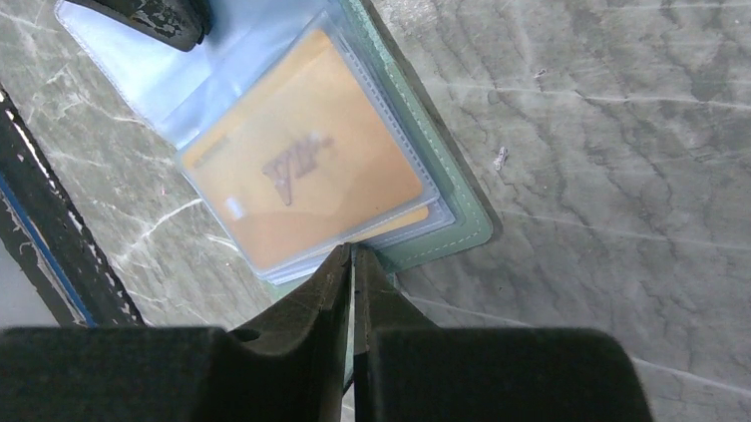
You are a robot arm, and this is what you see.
Q1. I'm about to grab the tan credit card. How wide is it?
A1. 2.3 inches

